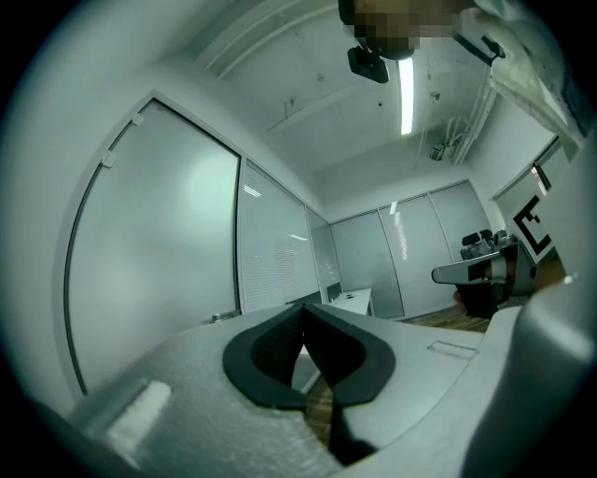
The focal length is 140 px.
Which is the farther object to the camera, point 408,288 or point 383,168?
point 383,168

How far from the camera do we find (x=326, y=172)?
340.7 centimetres

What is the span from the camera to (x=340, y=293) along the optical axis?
2582 mm

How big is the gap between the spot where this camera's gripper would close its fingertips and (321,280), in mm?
1972

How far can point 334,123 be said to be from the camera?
2.111 meters

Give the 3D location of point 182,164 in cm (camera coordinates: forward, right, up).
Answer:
(64.6, -71.0, 42.4)

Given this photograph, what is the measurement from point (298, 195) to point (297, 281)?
1195 mm

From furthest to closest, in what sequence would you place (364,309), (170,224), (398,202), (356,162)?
1. (356,162)
2. (398,202)
3. (364,309)
4. (170,224)

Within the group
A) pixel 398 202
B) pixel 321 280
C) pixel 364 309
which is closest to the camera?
pixel 364 309

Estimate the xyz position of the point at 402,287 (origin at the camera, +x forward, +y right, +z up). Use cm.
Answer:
(222.6, 192.6, -98.3)

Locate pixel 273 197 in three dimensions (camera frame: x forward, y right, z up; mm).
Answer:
(1470, -286, 406)

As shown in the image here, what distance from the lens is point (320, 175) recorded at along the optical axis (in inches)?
136.69

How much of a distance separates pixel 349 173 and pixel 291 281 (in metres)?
2.907

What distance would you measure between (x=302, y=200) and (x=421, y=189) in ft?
8.132

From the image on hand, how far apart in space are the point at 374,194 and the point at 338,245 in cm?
136.6

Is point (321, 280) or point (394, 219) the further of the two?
point (394, 219)

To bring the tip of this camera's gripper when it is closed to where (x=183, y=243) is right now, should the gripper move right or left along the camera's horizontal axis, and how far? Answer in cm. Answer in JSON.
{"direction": "left", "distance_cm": 60.8}

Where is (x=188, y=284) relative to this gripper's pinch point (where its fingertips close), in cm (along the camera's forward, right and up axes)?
(46.3, -56.4, -19.2)

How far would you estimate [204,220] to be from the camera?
73.9cm

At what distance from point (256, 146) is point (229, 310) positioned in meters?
1.609

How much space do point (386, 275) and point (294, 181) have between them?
95.22 inches

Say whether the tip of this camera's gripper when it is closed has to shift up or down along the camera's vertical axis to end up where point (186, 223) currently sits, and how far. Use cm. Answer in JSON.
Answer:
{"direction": "up", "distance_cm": 11.5}

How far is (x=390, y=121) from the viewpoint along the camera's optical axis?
2.026m

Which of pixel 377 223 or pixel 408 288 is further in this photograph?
pixel 377 223

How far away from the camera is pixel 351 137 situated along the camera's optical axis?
2.440m

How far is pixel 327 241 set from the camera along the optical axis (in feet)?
9.090

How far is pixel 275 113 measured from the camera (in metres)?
1.773
